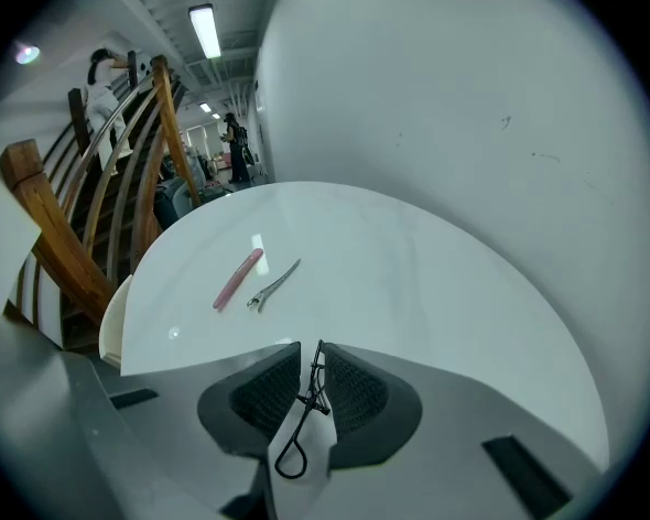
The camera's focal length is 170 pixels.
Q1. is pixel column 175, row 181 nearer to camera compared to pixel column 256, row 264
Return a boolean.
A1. false

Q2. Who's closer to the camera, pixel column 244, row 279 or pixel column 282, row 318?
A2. pixel column 282, row 318

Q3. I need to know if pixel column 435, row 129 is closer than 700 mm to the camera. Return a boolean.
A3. true

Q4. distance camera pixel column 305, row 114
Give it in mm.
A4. approximately 770 mm

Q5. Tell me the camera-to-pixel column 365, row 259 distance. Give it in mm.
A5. approximately 214 mm

